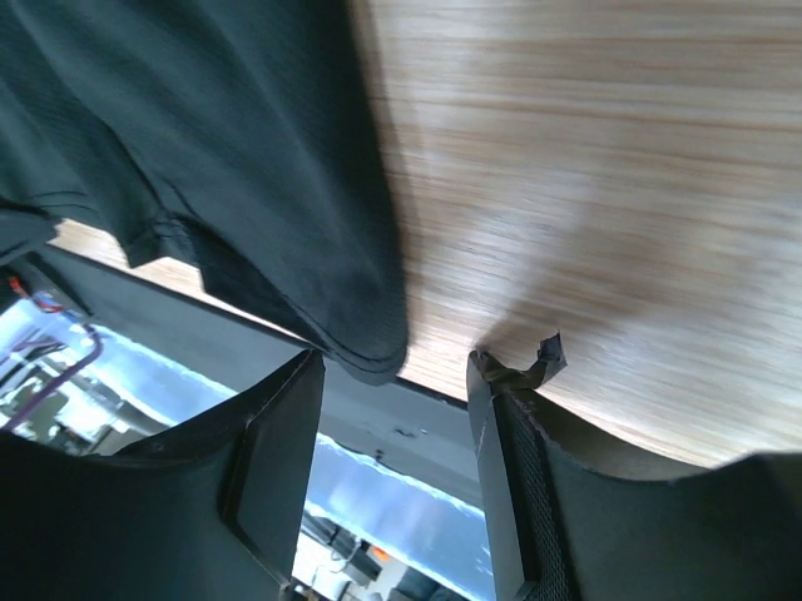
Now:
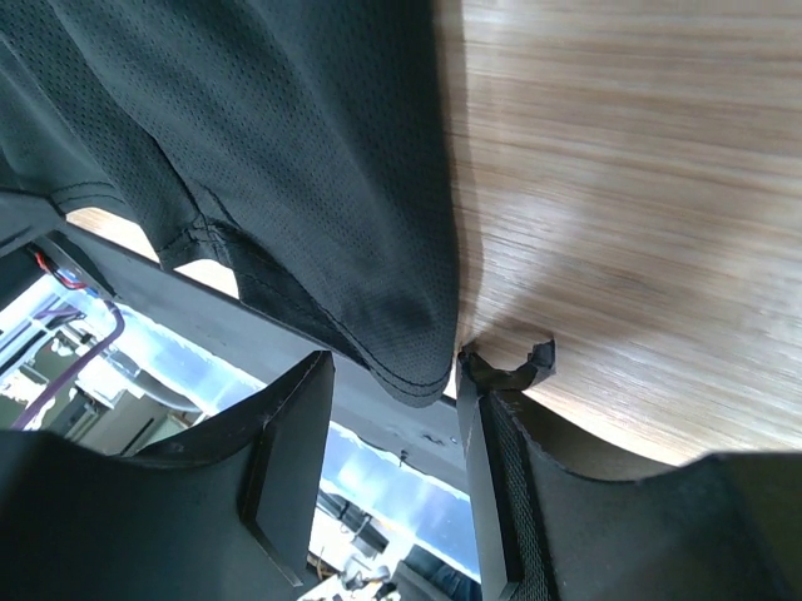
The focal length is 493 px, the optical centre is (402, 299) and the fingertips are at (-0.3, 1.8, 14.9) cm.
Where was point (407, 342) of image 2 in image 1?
[360, 317]
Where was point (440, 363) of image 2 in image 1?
[393, 335]
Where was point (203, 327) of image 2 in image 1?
[179, 339]
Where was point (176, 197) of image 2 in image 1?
[138, 190]
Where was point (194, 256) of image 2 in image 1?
[160, 252]
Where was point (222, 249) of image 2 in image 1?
[186, 243]
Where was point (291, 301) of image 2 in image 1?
[252, 289]
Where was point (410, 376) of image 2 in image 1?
[366, 351]
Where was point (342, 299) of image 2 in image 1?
[300, 283]
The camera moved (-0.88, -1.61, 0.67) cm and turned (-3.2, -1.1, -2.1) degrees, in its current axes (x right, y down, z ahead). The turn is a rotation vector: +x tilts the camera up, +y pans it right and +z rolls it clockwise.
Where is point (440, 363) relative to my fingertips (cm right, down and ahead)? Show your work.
Same point in image 1: (393, 335)
Lens distortion: small
Corrected for the turn = (393, 335) rotated by (3.2, 1.1, 2.1) degrees = (402, 307)
Shift in y = 307 - 363 = -56 px
Pixels from centre = 307 - 299 = 8 px
Depth = (focal length · move down - pixels from centre · move ahead) / shift = (493 · (-1.61) - 8 · 0.67) / (-56) = (-793.73 - 5.36) / (-56) = -799.09 / (-56) = 14.3 cm
Right of the camera = (x - centre x) · depth / focal length = (440 - 402) · 14.3 / 493 = 1.1 cm
Down from the camera = (y - centre y) · depth / focal length = (363 - 299) · 14.3 / 493 = 1.9 cm
Offset = (right, down, depth) - fingertips = (1.1, 1.9, 14.3) - (-0.3, 1.8, 14.9) = (1.4, 0.1, -0.6) cm
Would closing now pinch that exact spot? yes
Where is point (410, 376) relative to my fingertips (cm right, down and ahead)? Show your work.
Same point in image 1: (366, 351)
Lens distortion: small
Corrected for the turn = (366, 351) rotated by (3.2, 1.1, 2.1) degrees = (374, 322)
Shift in y = 322 - 376 = -54 px
Pixels from centre = 322 - 299 = 23 px
Depth = (focal length · move down - pixels from centre · move ahead) / shift = (493 · (-1.61) - 23 · 0.67) / (-54) = (-793.73 - 15.41) / (-54) = -809.14 / (-54) = 15.0 cm
Right of the camera = (x - centre x) · depth / focal length = (410 - 402) · 15.0 / 493 = 0.2 cm
Down from the camera = (y - centre y) · depth / focal length = (376 - 299) · 15.0 / 493 = 2.3 cm
Offset = (right, down, depth) - fingertips = (0.2, 2.3, 15.0) - (-0.3, 1.8, 14.9) = (0.5, 0.5, 0.1) cm
Would closing now pinch that exact spot? yes
